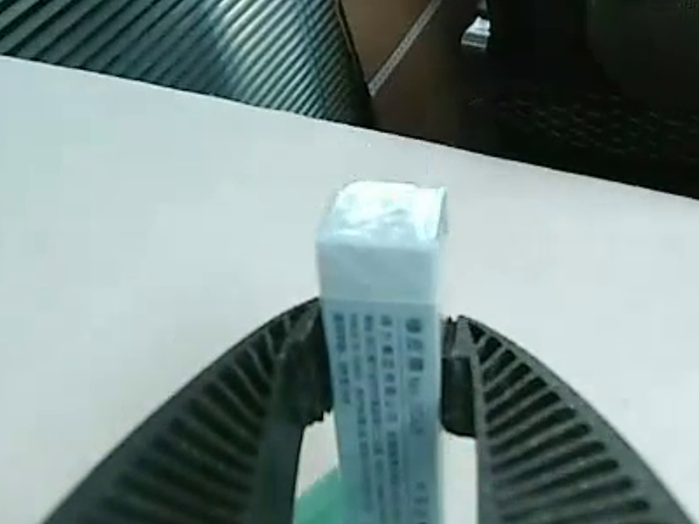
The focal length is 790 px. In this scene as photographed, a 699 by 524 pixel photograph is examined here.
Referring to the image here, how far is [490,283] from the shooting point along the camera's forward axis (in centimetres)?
42.9

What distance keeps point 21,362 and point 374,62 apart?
0.891 meters

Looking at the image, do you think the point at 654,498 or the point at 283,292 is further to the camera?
the point at 283,292

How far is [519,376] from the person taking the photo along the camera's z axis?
117 millimetres

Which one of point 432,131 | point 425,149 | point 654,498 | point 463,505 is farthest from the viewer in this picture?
point 432,131

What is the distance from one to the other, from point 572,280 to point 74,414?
268 millimetres

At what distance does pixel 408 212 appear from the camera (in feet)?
0.397

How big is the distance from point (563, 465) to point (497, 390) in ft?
0.065

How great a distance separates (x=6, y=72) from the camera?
25.05 inches

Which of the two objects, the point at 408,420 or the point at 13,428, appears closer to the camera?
the point at 408,420

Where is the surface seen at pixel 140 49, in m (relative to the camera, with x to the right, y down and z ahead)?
(-0.250, -0.256, 0.958)

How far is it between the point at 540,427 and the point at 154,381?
351 millimetres

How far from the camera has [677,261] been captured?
16.36 inches

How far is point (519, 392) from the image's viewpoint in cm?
11.1

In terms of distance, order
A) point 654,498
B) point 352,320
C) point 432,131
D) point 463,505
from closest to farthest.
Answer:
point 654,498
point 352,320
point 463,505
point 432,131

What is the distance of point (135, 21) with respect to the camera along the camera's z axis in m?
0.944

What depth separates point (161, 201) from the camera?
515 mm

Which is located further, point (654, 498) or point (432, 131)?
point (432, 131)

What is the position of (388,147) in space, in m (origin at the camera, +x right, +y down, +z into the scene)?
(0.026, -0.075, 0.513)

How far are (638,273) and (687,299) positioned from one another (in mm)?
28

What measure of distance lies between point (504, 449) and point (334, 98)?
47.55 inches

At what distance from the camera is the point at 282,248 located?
472mm

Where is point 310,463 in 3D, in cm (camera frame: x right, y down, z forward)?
(-1.7, 9.2, 37.1)
